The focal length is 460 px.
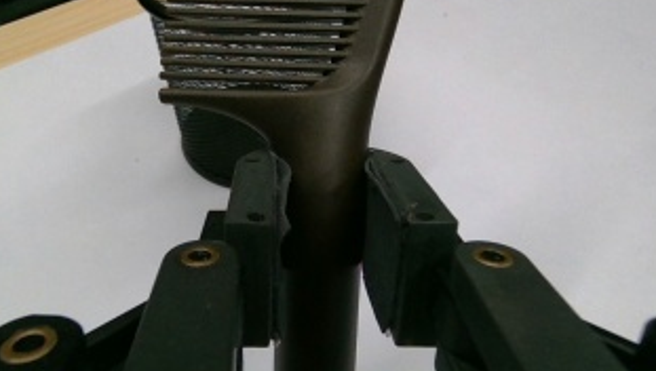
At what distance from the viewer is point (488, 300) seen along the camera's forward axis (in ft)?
0.213

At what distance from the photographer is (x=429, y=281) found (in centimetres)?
8.2

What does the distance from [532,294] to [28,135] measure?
284 mm

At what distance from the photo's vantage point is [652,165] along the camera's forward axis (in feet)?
0.887

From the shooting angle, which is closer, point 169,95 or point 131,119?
point 169,95

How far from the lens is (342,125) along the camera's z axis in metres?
0.099

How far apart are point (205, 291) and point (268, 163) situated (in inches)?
1.57

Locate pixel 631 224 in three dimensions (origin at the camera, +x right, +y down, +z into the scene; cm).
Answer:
(15.2, 2.0, 24.3)

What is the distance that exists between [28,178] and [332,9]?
0.707 feet

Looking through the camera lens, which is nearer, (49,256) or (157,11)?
(157,11)

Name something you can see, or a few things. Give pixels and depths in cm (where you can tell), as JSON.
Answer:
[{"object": "comb", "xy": [321, 93], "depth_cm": 9.8}, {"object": "mesh cup", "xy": [211, 142]}]

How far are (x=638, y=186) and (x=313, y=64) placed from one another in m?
0.234

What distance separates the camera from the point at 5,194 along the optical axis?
0.228 metres

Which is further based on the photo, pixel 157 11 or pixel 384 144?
pixel 384 144

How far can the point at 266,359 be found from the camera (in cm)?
18.6

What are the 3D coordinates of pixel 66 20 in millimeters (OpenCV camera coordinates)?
(-222, -141, 370)

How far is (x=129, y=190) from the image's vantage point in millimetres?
236

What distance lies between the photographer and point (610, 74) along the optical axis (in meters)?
0.323
